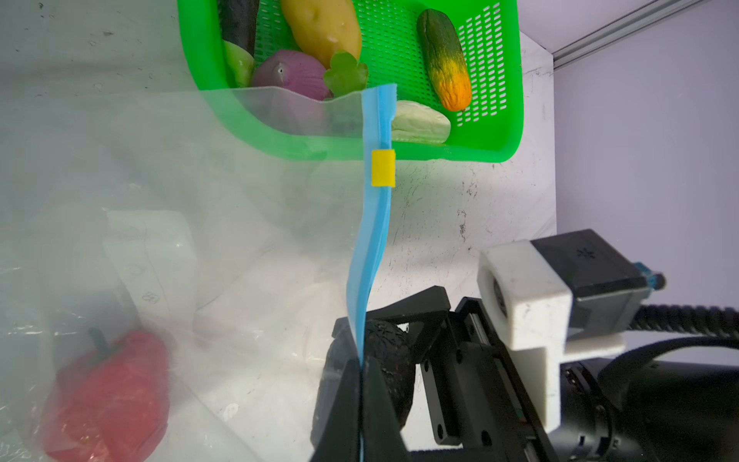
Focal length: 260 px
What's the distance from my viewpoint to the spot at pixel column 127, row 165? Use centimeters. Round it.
Roughly 20 cm.
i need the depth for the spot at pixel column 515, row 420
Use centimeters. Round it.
Roughly 13 cm.
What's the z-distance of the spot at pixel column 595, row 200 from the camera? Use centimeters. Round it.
Roughly 59 cm.
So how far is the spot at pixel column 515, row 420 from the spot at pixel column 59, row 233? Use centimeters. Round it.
Roughly 31 cm.
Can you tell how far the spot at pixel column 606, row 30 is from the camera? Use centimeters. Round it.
Roughly 55 cm.
